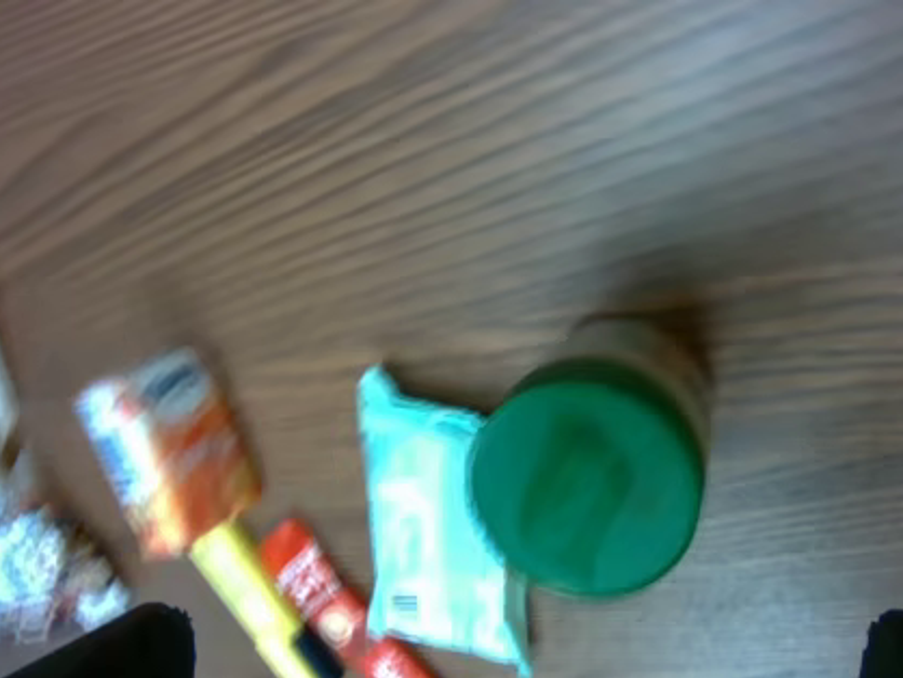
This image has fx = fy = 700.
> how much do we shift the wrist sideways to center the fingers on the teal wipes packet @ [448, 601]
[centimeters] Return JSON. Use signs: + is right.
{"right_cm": -3.6}
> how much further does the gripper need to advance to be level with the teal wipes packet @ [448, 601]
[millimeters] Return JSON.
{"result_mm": 156}
